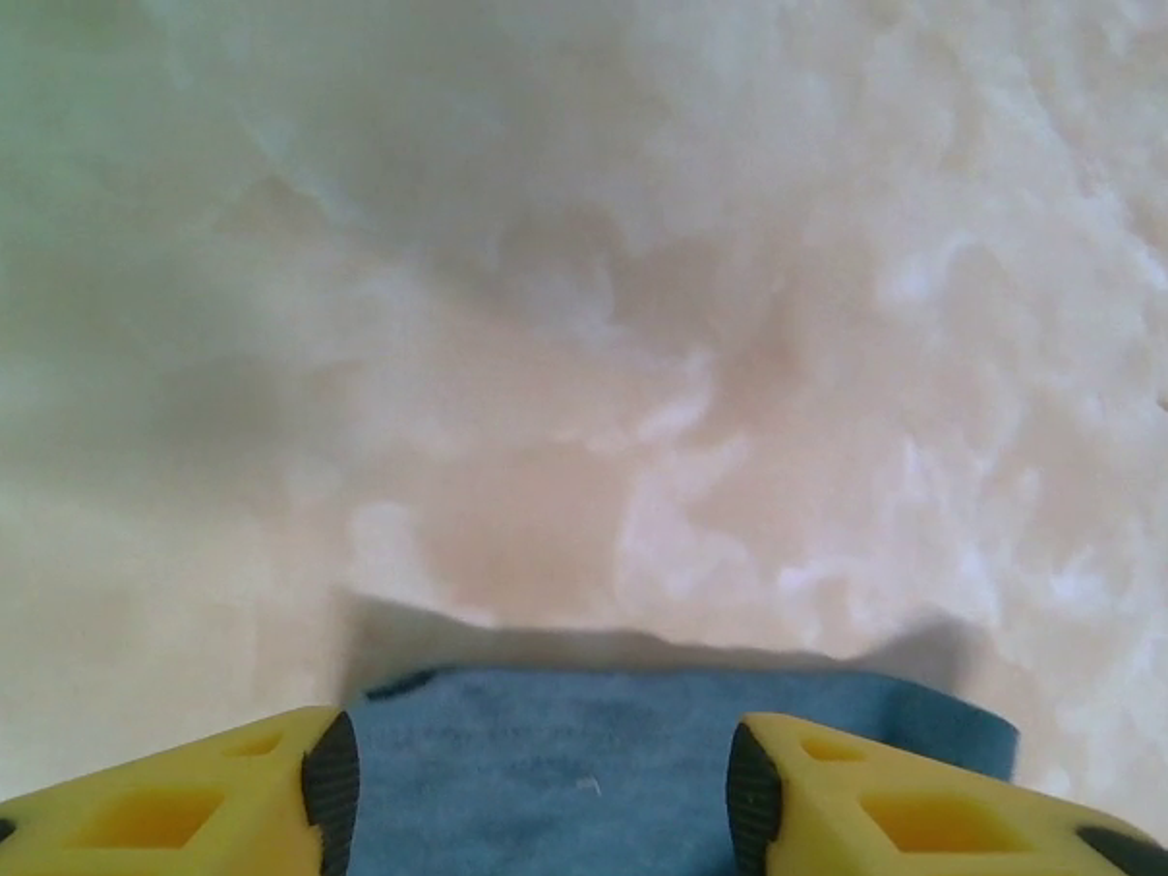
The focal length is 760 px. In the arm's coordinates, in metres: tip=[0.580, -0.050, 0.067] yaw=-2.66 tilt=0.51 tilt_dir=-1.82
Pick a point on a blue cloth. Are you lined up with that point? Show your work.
Blue cloth: pixel (534, 797)
Where the gripper would land: (451, 640)
Error right in the picture ≈ 0.014 m
Error up in the picture ≈ -0.031 m
Picture right, in the arm's axes = (cos(yaw), sin(yaw)) = (cos(-2.66), sin(-2.66)) = (-0.886, -0.463)
Picture up, in the arm's axes = (-sin(yaw), cos(yaw)) = (0.463, -0.886)
Move = error right · picture right + error up · picture up = 0.014 · (-0.886, -0.463) + (-0.031) · (0.463, -0.886) = (-0.027, 0.021) m
Goal = tip + move = (0.580, -0.050) + (-0.027, 0.021) = (0.553, -0.029) m
Distance to move = √((-0.027)² + 0.021²) = 0.034 m
Lined up (within 0.02 m)? 0.034 ≥ 0.02, so no
